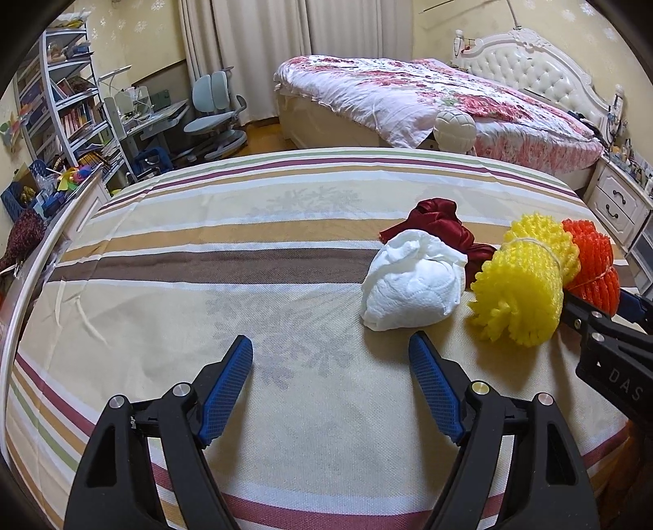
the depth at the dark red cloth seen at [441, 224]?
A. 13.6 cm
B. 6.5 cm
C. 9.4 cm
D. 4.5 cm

A

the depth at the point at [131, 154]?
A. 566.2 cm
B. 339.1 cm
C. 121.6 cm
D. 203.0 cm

C

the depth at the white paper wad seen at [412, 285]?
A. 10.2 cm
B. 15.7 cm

A

